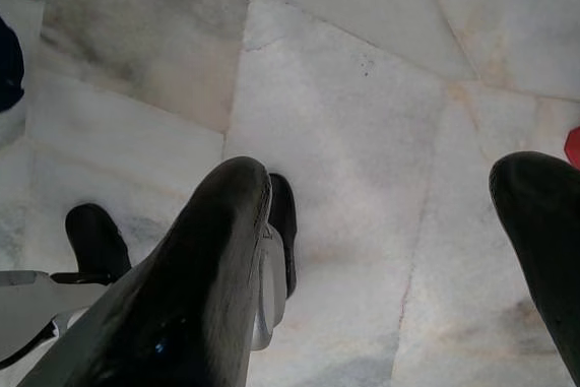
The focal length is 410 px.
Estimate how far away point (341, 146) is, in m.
0.619
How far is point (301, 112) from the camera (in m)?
0.613
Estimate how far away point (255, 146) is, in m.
0.615
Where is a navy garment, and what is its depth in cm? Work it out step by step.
Position in the image: (7, 52)
Edges: (8, 26), (8, 109)
Apparent size = 109 − 26 = 83 px
Physical size ≈ 11.6 cm
Distance = focal length × physical size / apparent size = 410 × 11.6 / 83 = 57.3 cm
